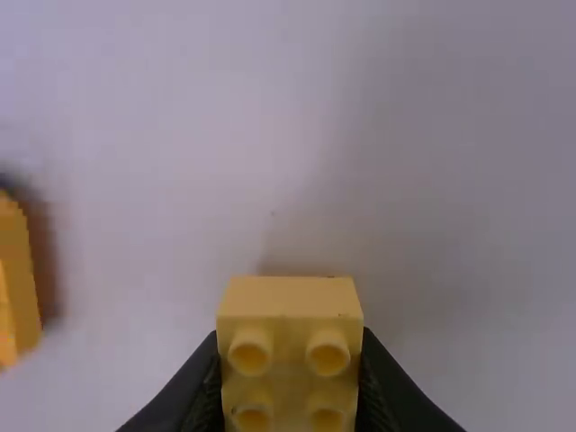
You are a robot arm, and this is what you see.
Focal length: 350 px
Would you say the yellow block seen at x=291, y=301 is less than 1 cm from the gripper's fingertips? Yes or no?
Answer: No.
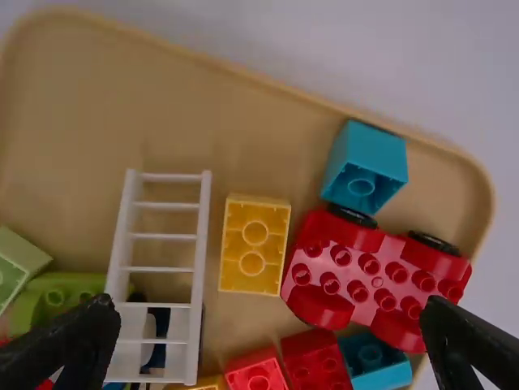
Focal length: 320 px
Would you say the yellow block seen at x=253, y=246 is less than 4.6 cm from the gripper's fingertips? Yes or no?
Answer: No.
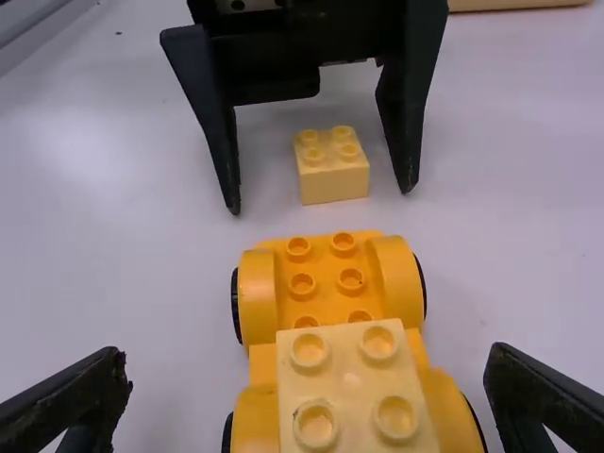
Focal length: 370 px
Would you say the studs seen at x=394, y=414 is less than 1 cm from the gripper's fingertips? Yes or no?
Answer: No.
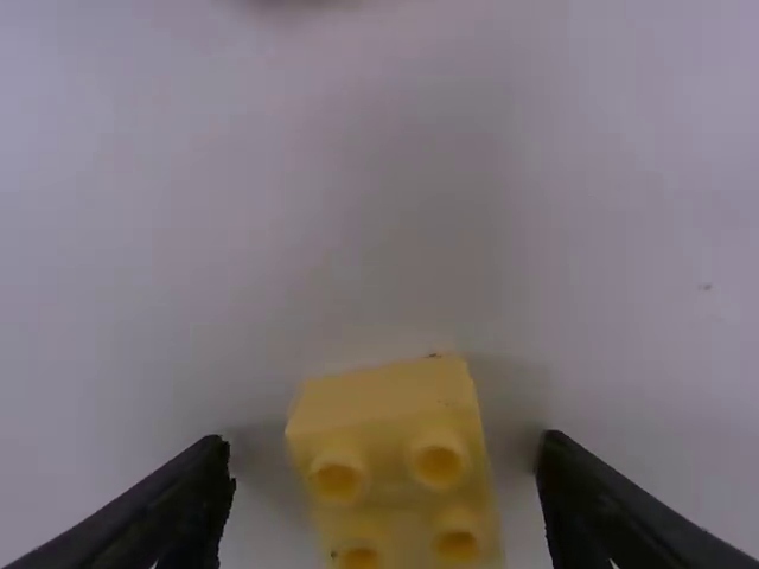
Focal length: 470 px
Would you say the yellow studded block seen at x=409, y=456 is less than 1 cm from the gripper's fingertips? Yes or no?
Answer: No.
